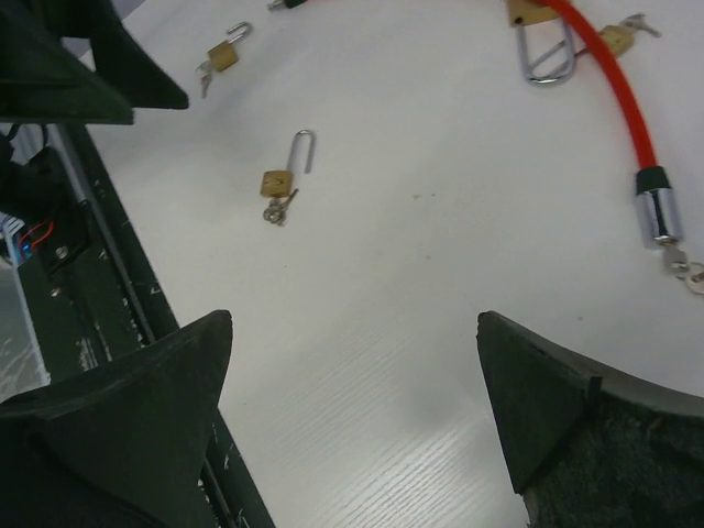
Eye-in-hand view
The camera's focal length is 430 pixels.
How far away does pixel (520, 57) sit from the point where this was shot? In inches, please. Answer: roughly 16.2 in
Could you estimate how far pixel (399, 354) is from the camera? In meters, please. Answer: roughly 0.360 m
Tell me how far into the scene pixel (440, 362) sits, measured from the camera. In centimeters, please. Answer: roughly 34.8 cm
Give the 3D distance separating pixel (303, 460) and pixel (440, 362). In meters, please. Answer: roughly 0.141 m
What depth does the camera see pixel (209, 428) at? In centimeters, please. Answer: roughly 13.0 cm
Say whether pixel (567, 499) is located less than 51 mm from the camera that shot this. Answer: no
